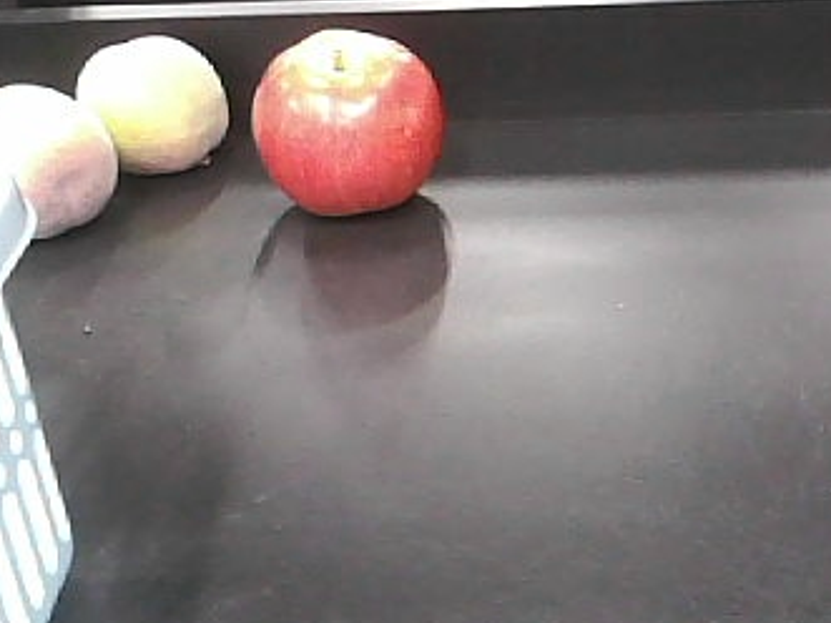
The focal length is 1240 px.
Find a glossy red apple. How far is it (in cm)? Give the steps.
Pixel: (345, 104)
Endpoints: (252, 123), (443, 123)
Apparent span = 443 − 252 = 191 px
Real span ≈ 10.0 cm
Distance = focal length × real span / apparent span = 1240 × 10.0 / 191 = 64.9 cm
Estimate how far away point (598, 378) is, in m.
0.563
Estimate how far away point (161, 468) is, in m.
0.521
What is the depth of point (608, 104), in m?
0.787
